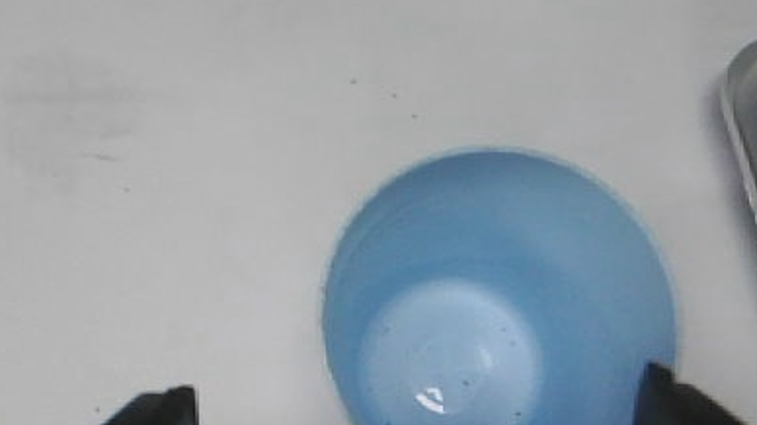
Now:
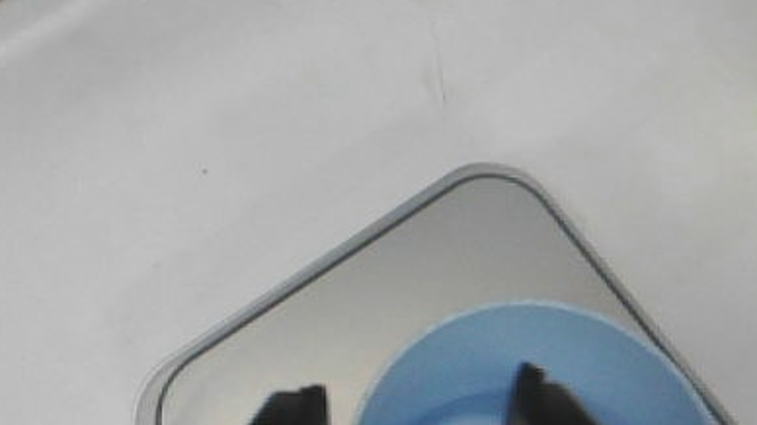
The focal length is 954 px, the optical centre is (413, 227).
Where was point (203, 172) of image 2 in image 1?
out of view
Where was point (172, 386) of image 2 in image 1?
out of view
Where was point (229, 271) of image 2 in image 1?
out of view
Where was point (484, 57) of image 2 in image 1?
out of view
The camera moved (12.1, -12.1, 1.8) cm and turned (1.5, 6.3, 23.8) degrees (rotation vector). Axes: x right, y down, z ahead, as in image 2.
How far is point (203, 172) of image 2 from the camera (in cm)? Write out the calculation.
Match in image 1: out of view, so can't triangulate
Estimated depth ~ 33.0 cm
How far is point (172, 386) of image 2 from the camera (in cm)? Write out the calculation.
Match in image 1: out of view, so can't triangulate
Estimated depth ~ 26.7 cm
